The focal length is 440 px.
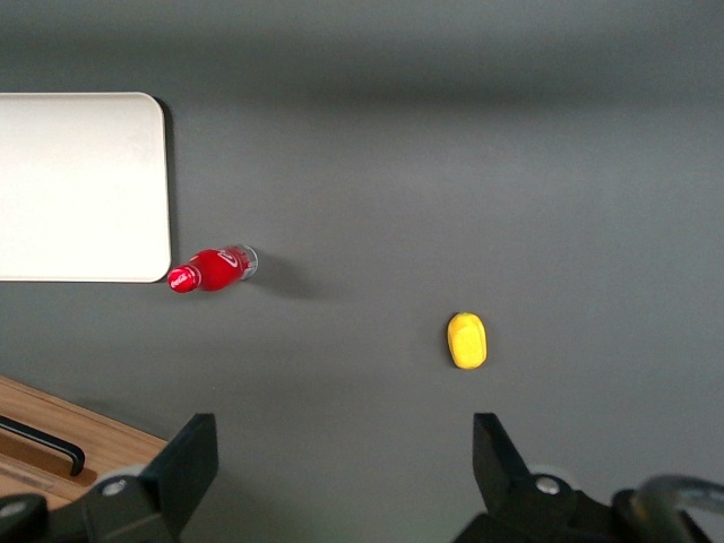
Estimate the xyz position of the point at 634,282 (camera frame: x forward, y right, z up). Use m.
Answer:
(0.619, 0.381, -0.015)

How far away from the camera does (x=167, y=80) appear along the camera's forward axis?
0.605m

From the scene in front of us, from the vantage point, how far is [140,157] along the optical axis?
61.9 centimetres

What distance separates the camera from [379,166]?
0.610m

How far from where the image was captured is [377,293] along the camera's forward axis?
0.632 m

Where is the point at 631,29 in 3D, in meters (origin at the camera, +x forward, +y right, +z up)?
(0.578, 0.354, 0.325)

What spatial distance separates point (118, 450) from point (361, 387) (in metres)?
0.354

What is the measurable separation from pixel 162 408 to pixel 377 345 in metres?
0.345

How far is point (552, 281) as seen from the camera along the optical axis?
62.2 cm

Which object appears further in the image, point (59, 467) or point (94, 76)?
point (94, 76)

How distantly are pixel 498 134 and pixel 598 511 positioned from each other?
57.6cm

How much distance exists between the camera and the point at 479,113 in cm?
59.7

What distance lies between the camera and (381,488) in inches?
26.37

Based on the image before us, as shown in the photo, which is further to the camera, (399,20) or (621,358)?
(621,358)

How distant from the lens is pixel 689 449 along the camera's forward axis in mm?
647

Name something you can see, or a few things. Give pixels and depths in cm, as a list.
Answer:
- tray [78, 188]: 62.7 cm
- bottle [214, 269]: 49.9 cm

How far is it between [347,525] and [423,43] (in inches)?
28.44
